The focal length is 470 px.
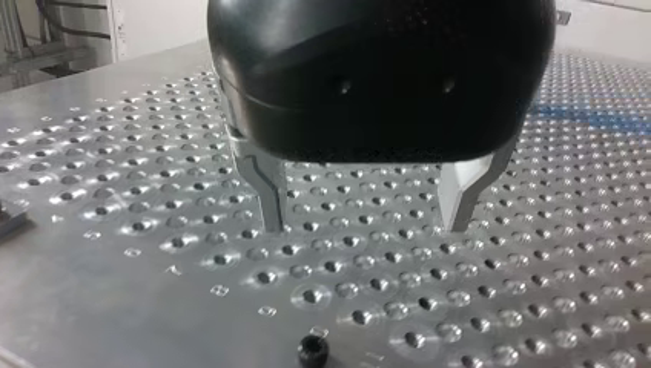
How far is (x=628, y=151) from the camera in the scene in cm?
34.7

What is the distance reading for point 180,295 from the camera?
0.546ft

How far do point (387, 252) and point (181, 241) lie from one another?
8.7cm

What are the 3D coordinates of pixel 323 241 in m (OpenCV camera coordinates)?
(-0.003, 0.019, 0.205)

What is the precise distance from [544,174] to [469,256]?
11.7cm

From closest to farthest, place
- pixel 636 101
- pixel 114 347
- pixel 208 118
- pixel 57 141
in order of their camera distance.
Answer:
pixel 114 347
pixel 57 141
pixel 208 118
pixel 636 101

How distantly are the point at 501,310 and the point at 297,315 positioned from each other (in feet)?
0.263

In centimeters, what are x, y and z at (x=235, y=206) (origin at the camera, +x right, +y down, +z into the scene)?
(-4.5, 0.4, 21.8)

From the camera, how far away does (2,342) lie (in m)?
0.140

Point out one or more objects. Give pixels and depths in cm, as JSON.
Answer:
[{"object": "small black screw", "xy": [312, 350], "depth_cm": 15.1}]

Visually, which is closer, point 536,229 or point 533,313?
point 533,313

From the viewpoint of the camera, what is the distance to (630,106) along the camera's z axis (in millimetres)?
448

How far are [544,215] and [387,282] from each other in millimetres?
116

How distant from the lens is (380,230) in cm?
21.7

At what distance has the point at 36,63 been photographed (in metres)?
1.765

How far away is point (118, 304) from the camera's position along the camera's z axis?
159 mm

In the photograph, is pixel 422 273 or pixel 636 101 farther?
pixel 636 101

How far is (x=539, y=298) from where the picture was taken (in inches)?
7.51
